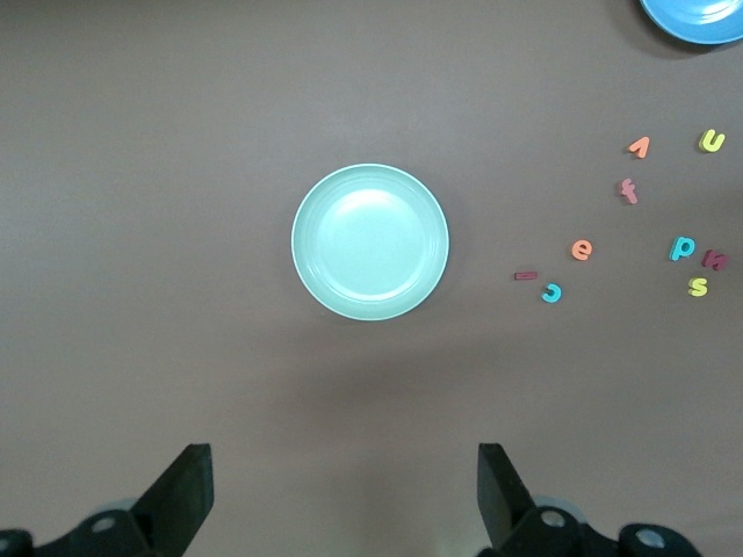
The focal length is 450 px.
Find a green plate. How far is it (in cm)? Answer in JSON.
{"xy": [369, 234], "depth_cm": 58.1}
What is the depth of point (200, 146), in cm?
57.1
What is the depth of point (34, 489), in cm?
65.4
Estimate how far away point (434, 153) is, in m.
0.57
